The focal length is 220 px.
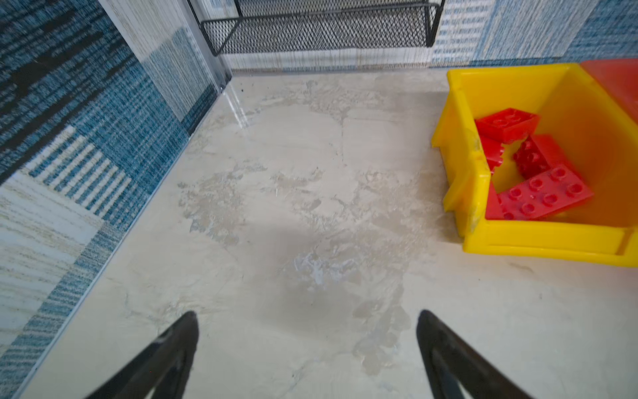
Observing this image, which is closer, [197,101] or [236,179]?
[236,179]

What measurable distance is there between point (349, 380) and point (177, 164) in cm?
34.8

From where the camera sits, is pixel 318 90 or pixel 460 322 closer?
pixel 460 322

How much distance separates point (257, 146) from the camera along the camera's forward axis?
1.148 feet

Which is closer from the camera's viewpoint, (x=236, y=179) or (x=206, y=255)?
(x=206, y=255)

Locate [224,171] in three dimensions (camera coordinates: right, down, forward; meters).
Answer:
(-0.121, -0.029, 0.331)

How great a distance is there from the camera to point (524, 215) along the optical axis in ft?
0.652

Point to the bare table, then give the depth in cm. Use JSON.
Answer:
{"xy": [310, 179], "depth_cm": 29.7}

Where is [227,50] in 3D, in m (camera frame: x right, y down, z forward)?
(-0.129, -0.218, 0.366)

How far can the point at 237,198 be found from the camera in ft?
0.984

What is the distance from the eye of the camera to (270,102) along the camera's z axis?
0.410 meters

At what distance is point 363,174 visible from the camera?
11.30 inches

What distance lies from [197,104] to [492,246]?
539 millimetres

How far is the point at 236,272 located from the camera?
9.60 inches

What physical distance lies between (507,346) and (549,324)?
0.040m

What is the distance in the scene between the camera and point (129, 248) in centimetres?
28.3

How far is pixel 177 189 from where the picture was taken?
12.85 inches

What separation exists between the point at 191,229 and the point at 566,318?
374 mm
